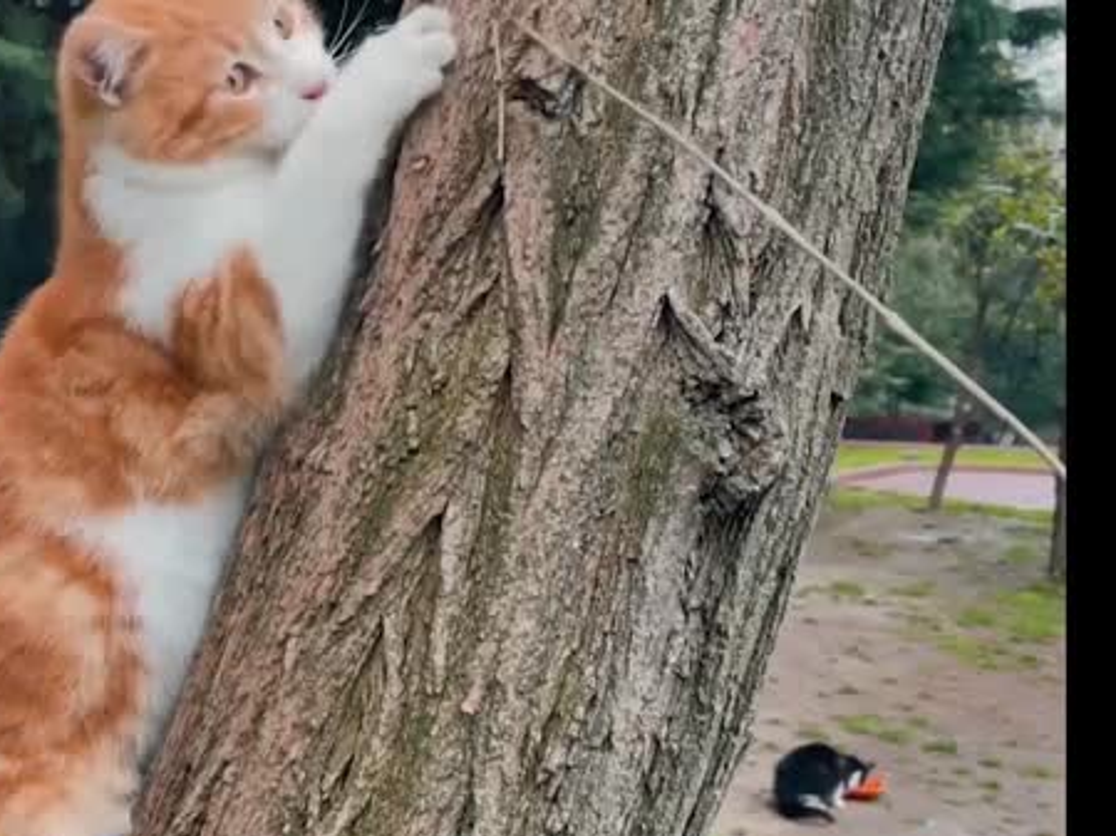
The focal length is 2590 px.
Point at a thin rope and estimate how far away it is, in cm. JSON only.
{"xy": [814, 254], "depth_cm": 165.2}
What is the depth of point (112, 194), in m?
2.002
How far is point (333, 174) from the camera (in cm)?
185.7
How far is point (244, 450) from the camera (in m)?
1.927
